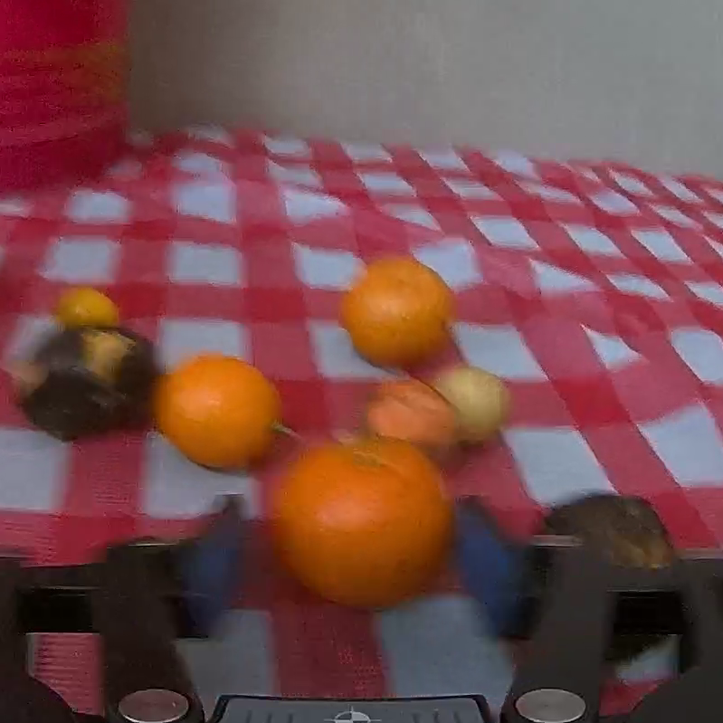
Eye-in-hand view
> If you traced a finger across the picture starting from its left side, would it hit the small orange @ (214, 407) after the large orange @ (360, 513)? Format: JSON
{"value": "no"}
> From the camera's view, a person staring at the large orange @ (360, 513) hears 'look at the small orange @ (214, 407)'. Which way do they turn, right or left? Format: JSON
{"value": "left"}
